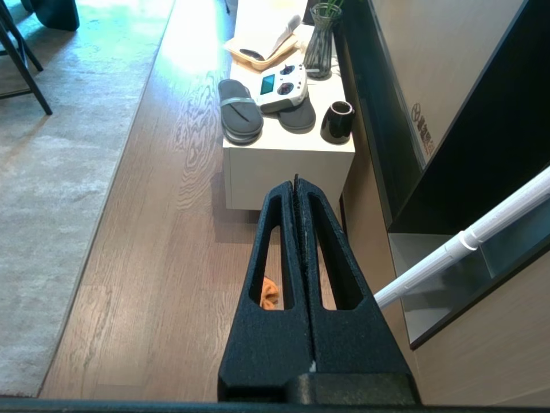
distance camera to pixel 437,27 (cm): 76.0
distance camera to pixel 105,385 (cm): 101.4
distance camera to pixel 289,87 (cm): 108.4
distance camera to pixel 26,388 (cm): 98.6
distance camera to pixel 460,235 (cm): 68.5
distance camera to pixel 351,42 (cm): 136.5
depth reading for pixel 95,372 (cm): 103.1
